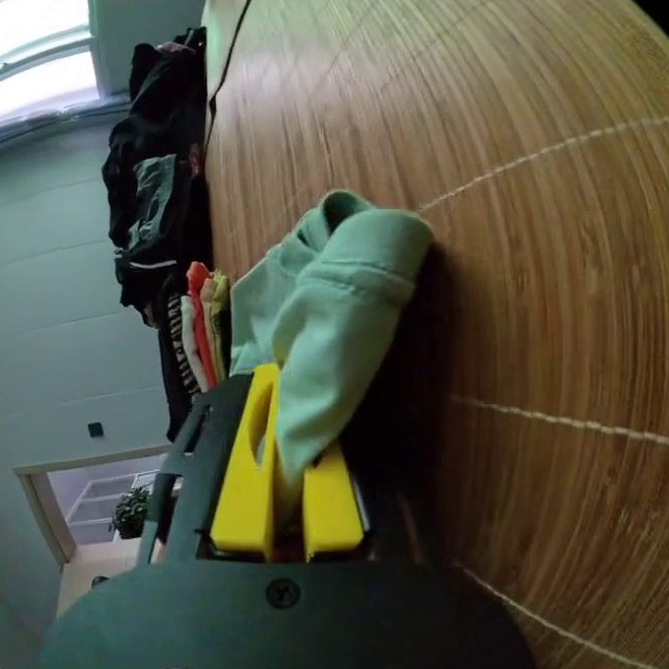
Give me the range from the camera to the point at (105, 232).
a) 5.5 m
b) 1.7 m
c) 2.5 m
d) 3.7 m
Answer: b)
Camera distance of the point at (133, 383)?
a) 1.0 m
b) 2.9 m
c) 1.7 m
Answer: c)
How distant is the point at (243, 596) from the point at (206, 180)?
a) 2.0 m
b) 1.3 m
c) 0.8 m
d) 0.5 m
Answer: c)
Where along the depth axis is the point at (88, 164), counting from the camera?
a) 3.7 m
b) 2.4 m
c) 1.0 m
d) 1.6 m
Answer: d)
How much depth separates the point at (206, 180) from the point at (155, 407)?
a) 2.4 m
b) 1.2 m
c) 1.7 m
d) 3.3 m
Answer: b)
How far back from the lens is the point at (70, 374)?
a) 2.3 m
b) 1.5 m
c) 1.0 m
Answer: b)
